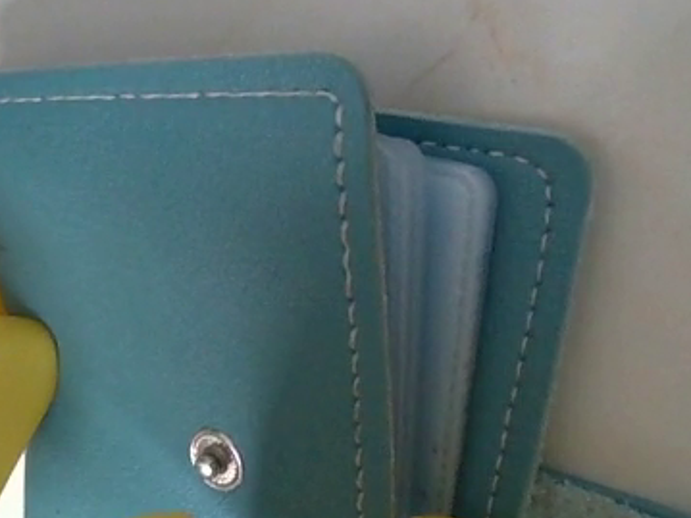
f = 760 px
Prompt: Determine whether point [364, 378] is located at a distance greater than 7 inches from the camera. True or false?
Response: false

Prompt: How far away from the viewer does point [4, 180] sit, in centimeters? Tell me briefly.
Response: In camera coordinates, point [4, 180] has a depth of 10.1 centimeters.

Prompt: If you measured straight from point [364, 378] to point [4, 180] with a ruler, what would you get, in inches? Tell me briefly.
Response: The real-world distance between point [364, 378] and point [4, 180] is approximately 2.3 inches.

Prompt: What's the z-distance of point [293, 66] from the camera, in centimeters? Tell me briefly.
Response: From where the picture was taken, point [293, 66] is about 7.5 centimeters away.

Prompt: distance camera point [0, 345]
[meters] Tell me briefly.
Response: Looking through the camera, point [0, 345] is about 0.104 meters away.

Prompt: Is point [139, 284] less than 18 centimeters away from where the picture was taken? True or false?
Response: true

